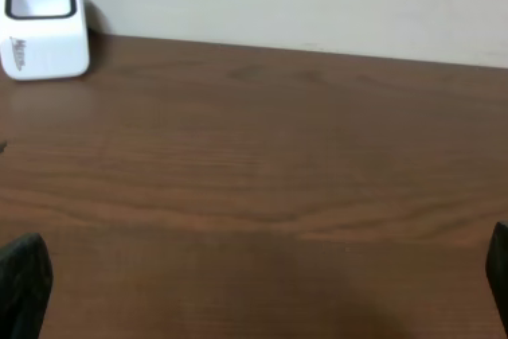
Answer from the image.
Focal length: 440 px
| the scanner @ 42,26 forward distance from tips along the approach axis | 369 mm |
| the scanner @ 42,26 left-right relation to gripper | left |
